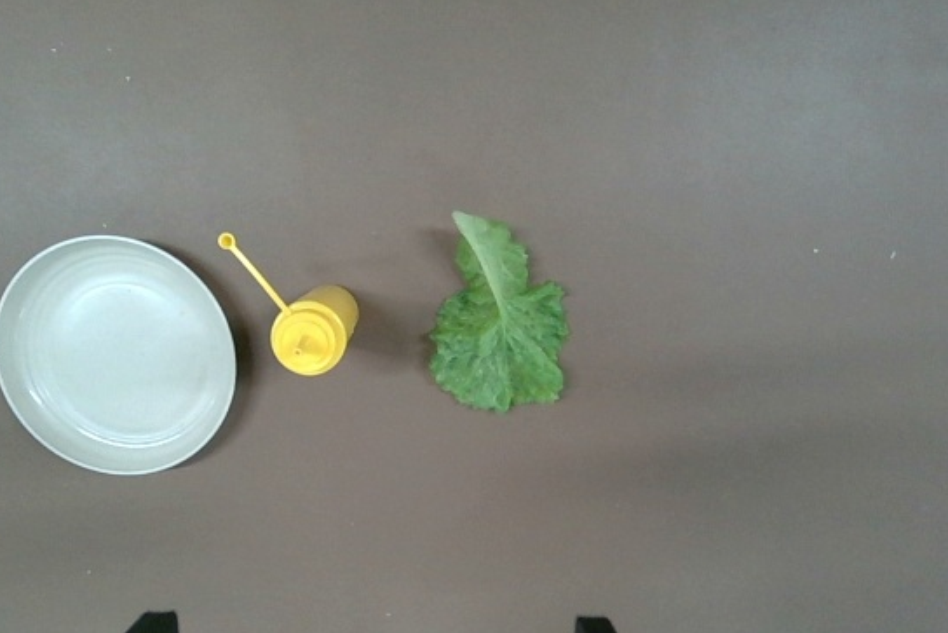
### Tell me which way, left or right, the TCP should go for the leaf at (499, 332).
Right!

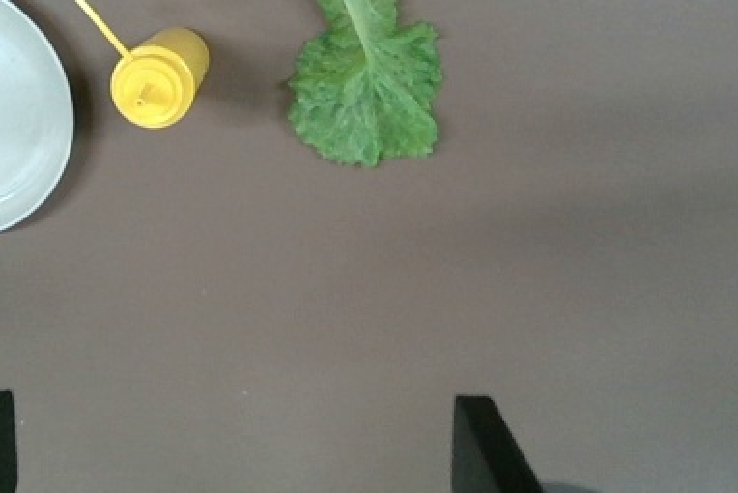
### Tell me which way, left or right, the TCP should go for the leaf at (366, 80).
Right!

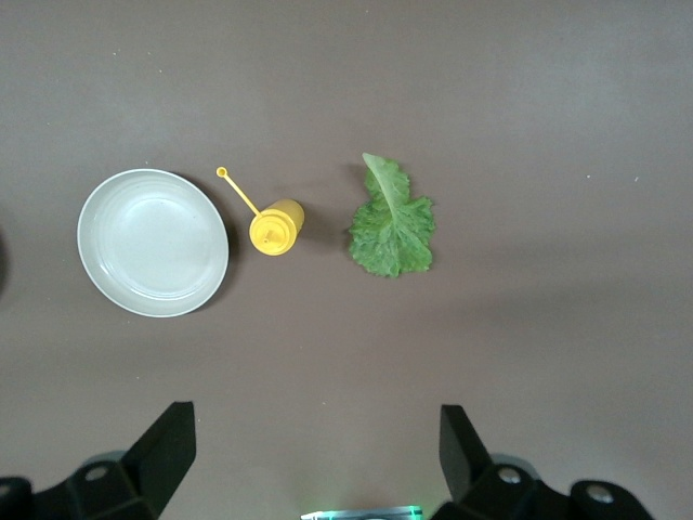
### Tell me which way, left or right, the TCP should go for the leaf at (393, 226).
Right!

